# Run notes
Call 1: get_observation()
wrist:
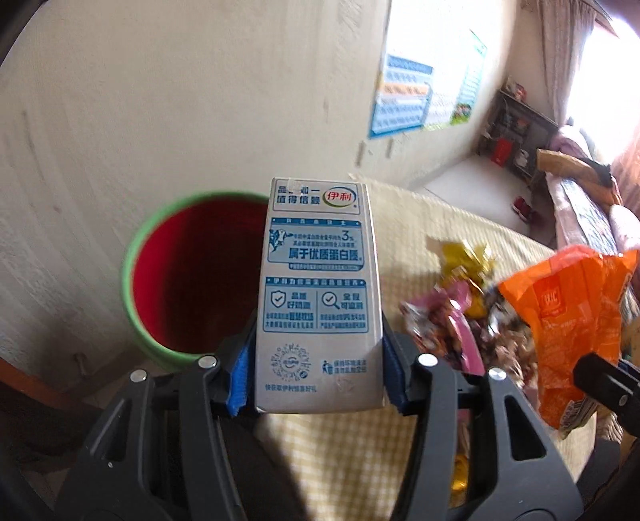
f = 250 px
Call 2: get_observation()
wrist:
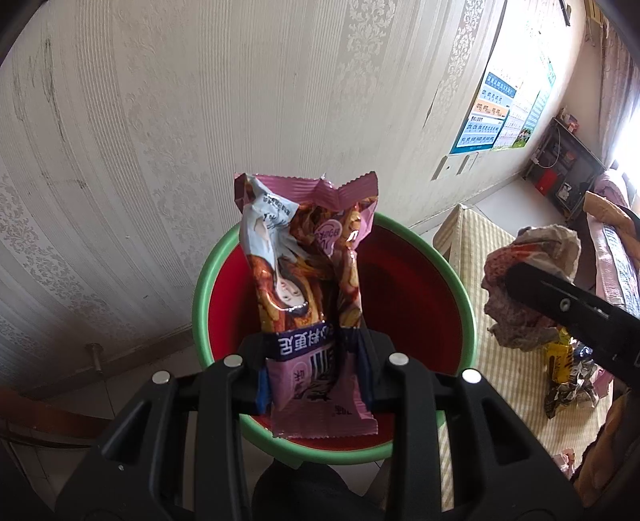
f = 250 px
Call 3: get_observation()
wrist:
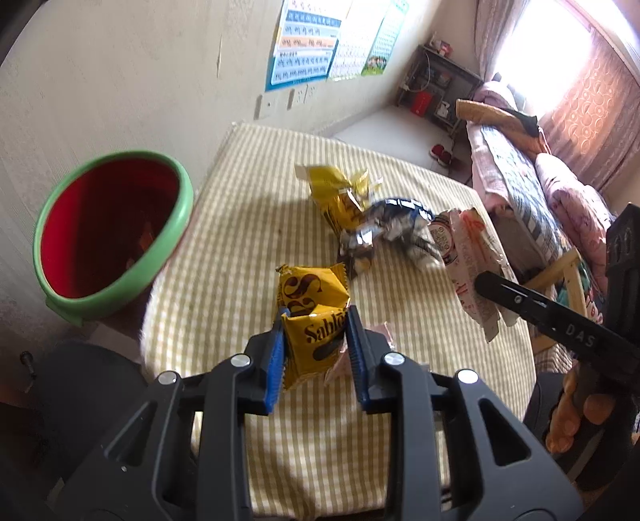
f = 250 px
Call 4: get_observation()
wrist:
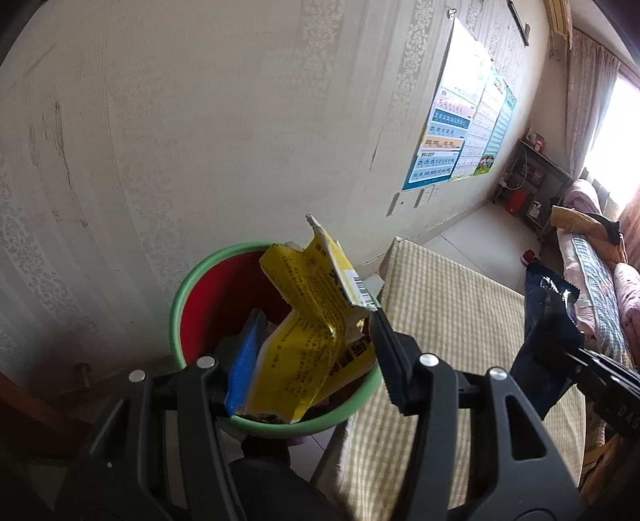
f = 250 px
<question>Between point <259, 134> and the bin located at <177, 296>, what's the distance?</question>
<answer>about 26 cm</answer>
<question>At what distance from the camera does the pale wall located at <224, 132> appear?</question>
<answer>about 31 cm</answer>
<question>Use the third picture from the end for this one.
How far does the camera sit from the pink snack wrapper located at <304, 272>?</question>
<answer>about 9 cm</answer>
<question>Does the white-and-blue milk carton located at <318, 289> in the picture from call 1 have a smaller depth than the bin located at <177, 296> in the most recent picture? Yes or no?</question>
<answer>yes</answer>
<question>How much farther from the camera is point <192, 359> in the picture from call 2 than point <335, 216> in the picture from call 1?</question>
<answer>45 cm</answer>
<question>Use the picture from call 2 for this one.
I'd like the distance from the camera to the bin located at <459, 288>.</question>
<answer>about 21 cm</answer>
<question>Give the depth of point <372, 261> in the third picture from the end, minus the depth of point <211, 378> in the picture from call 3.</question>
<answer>23 cm</answer>
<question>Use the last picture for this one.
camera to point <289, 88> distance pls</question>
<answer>about 32 cm</answer>
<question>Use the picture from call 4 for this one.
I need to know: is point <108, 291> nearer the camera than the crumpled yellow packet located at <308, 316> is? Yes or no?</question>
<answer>no</answer>
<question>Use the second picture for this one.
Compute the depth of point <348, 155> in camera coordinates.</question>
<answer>about 40 cm</answer>
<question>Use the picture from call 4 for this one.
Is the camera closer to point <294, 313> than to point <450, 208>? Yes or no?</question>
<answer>yes</answer>
